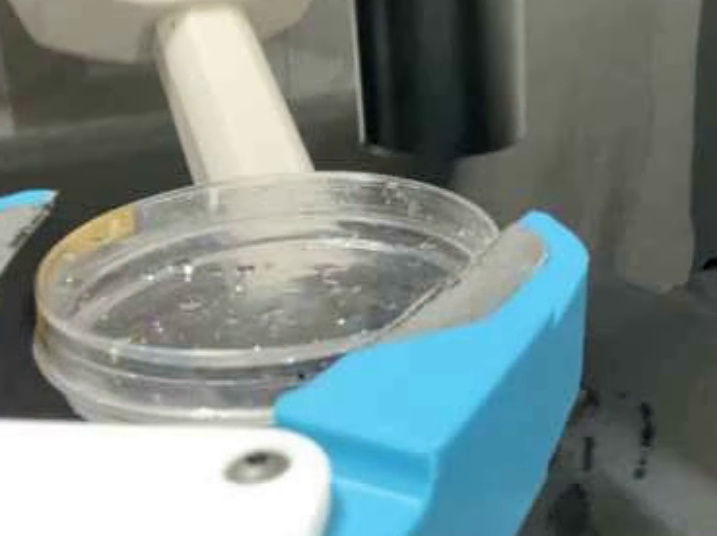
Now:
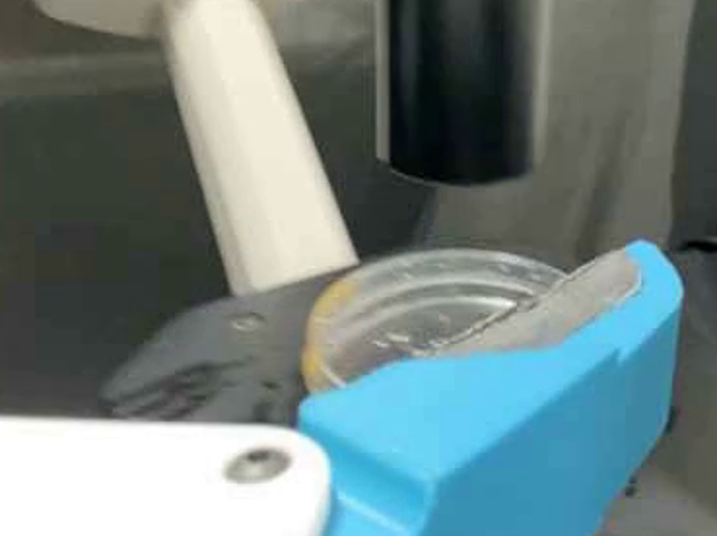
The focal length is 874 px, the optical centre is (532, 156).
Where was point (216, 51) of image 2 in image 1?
[208, 67]
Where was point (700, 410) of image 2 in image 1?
[712, 391]
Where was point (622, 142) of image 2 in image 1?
[637, 164]
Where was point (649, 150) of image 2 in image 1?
[665, 170]
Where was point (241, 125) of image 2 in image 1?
[235, 137]
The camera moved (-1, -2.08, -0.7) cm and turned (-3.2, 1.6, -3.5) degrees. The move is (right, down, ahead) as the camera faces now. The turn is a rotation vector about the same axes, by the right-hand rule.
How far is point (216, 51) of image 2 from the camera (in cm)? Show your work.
In image 1: (208, 67)
Lens distortion: small
Corrected for the turn = (208, 67) rotated by (3.2, -1.6, 3.5) degrees = (185, -5)
Shift in y = -5 - 51 = -56 px
Pixels from centre = -5 - 156 = -161 px
Depth = (focal length * move down - pixels from centre * move ahead) / shift = (874 * (-2.08) - (-161) * (-0.7)) / (-56) = (-1817.92 - 112.7) / (-56) = -1930.62 / (-56) = 34.5 cm
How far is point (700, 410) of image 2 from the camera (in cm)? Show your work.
In image 1: (712, 391)
Lens distortion: small
Corrected for the turn = (712, 391) rotated by (3.2, -1.6, 3.5) degrees = (672, 348)
Shift in y = 348 - 410 = -62 px
Pixels from centre = 348 - 156 = 192 px
Depth = (focal length * move down - pixels from centre * move ahead) / shift = (874 * (-2.08) - 192 * (-0.7)) / (-62) = (-1817.92 - (-134.4)) / (-62) = -1683.52 / (-62) = 27.2 cm
